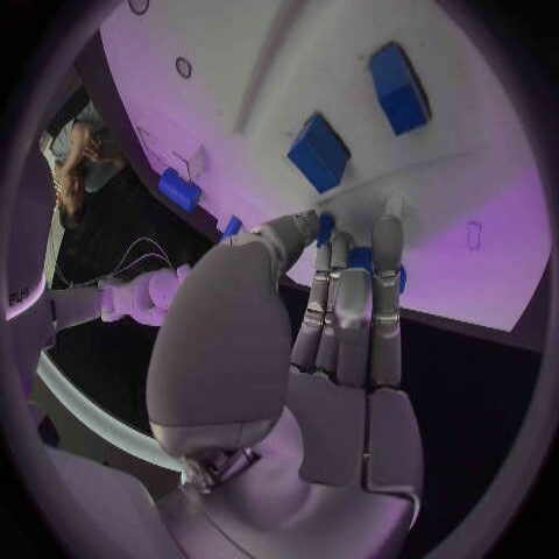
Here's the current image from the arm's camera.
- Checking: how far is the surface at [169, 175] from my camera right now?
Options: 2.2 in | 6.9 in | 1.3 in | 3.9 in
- 6.9 in
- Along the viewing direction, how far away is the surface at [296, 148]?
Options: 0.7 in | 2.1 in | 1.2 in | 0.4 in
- 2.1 in
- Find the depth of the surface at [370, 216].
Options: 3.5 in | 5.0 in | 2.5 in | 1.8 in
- 3.5 in
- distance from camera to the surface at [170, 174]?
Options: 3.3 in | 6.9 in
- 6.9 in
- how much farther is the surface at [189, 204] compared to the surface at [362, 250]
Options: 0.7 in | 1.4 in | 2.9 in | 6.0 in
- 2.9 in
